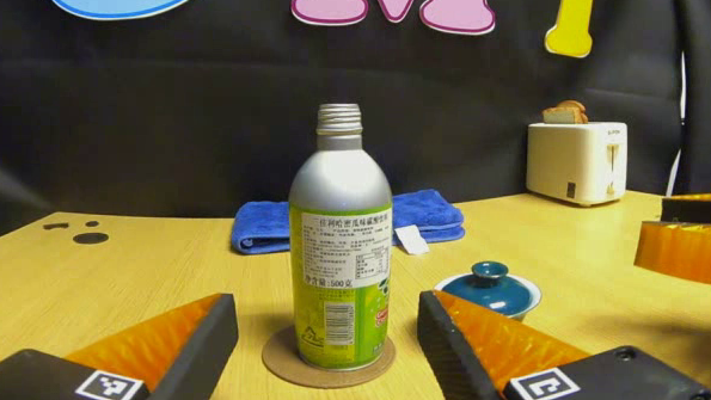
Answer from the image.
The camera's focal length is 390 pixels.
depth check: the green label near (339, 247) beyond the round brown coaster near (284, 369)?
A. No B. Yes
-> A
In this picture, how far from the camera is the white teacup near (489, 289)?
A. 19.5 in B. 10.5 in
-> B
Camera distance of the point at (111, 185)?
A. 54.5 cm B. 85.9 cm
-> A
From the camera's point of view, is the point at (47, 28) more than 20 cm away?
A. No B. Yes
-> B
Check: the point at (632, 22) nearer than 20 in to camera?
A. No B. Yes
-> A
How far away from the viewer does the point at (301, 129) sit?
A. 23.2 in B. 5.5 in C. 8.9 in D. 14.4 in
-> A
